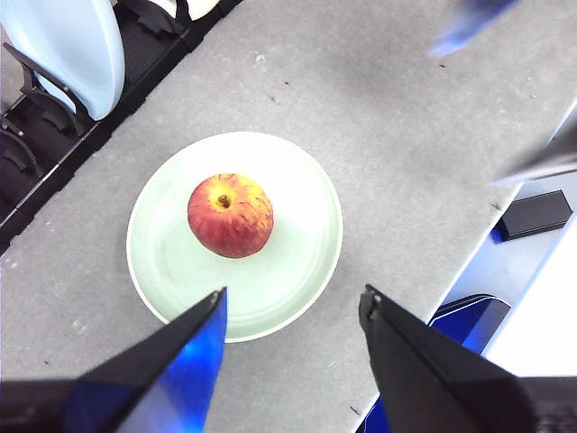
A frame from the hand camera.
Q: Compute the distance along the gripper's forward axis from the finger tips to the light blue plate at (67, 50).
1: 24.6 cm 2: 36.0 cm
A: 2: 36.0 cm
Q: Compute the distance along the gripper's forward axis from the finger tips to the red apple.
1: 10.5 cm 2: 17.9 cm 3: 6.2 cm 4: 3.6 cm
A: 2: 17.9 cm
Q: Compute the distance along the gripper's forward axis from the finger tips to the black plate rack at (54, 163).
1: 47.4 cm 2: 31.7 cm
A: 2: 31.7 cm
Q: Compute the distance along the gripper's forward axis from the finger tips to the green plate at (288, 280).
1: 11.5 cm 2: 22.4 cm 3: 84.8 cm 4: 43.6 cm
A: 2: 22.4 cm
